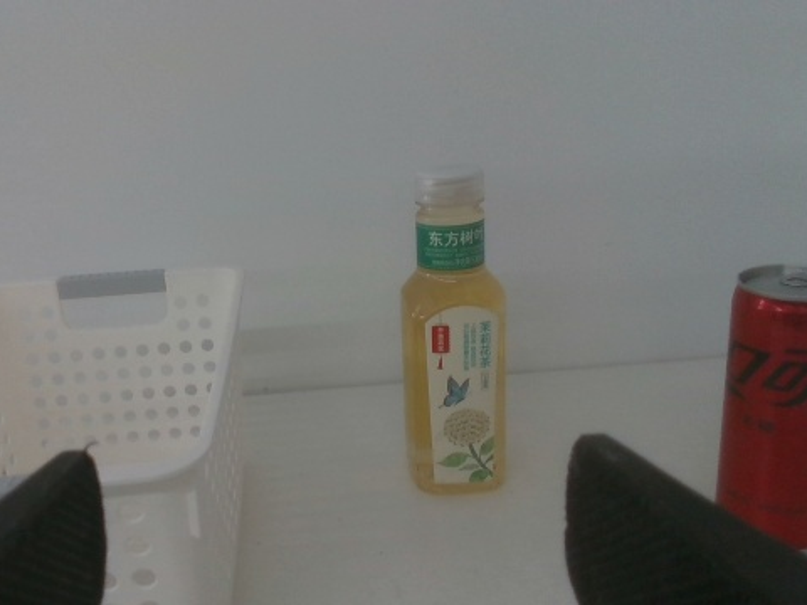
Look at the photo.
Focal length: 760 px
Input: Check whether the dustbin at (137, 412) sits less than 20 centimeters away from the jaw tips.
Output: Nope.
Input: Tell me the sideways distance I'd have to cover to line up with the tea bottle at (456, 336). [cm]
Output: right: 8.0
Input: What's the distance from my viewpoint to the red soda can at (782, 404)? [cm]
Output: 37.7
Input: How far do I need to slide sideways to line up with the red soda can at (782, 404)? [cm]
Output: right: 22.8
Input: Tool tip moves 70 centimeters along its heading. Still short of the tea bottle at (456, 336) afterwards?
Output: Nope.
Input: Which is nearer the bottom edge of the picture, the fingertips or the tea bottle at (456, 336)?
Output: The fingertips.
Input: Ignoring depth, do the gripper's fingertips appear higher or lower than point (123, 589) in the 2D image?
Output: Higher.
